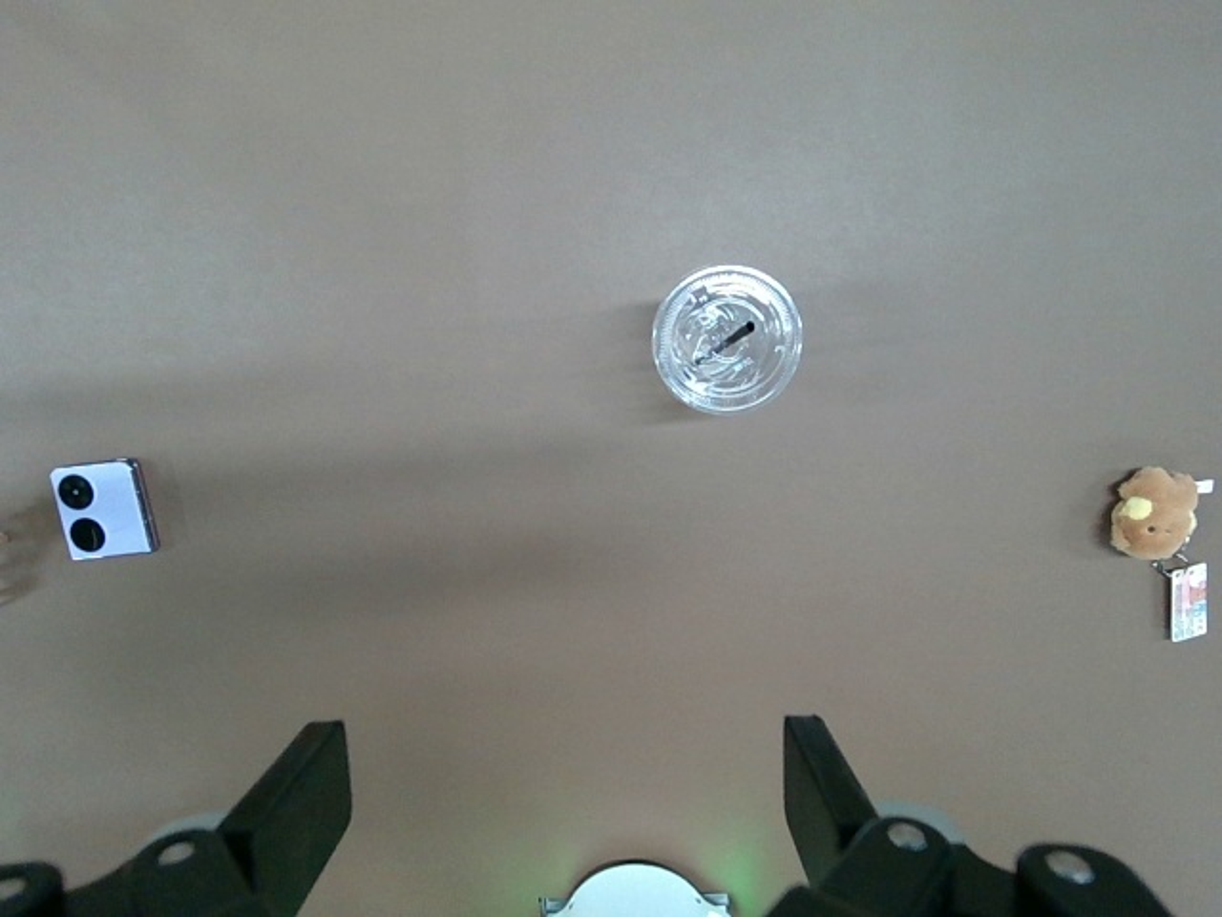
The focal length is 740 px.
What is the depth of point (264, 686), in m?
0.70
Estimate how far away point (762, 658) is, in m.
0.67
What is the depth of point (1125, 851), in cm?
69.9
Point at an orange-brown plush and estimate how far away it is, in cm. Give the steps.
Location: (1152, 516)
Edges: (1144, 559), (1165, 470)
Span in the image = sqrt((1165 - 1144)^2 + (559 - 470)^2) = 91 px
Real span ≈ 7.7 cm
Depth = focal length * real span / span in the image = 740 * 7.7 / 91 = 62.6 cm
